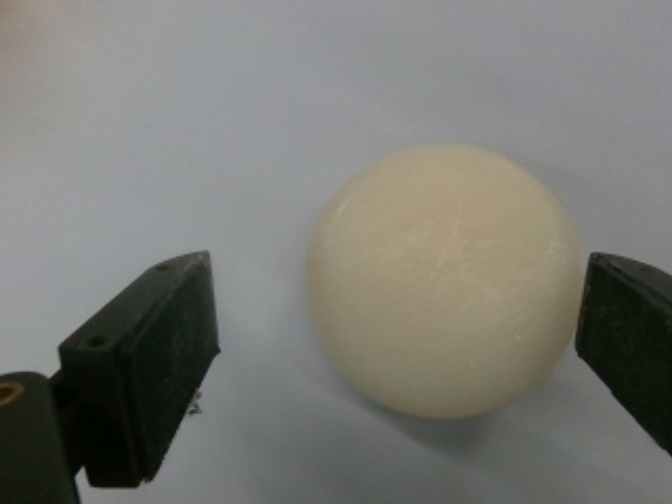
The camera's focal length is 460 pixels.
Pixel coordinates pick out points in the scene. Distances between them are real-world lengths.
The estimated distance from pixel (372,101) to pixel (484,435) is 10.6 cm.
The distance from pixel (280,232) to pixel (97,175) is 6.8 cm.
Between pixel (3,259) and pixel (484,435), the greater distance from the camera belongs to pixel (3,259).
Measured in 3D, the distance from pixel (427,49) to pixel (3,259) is 15.8 cm.
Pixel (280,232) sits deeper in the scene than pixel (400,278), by 4.4 cm.
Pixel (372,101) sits 14.7 cm from the camera.
